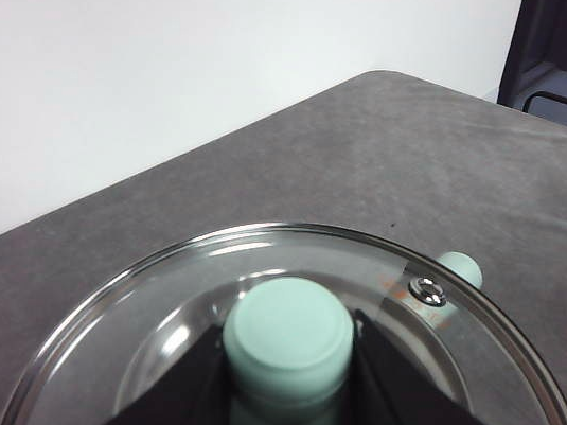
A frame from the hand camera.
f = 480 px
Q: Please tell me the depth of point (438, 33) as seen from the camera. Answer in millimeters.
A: 1010mm or so.
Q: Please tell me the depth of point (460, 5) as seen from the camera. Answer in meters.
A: About 1.027m from the camera.
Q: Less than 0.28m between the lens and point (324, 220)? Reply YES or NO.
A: NO
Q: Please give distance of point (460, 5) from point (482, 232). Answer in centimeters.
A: Roughly 70.1cm.
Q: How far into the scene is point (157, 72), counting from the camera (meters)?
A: 0.575m or so.
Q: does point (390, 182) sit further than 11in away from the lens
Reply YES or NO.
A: YES
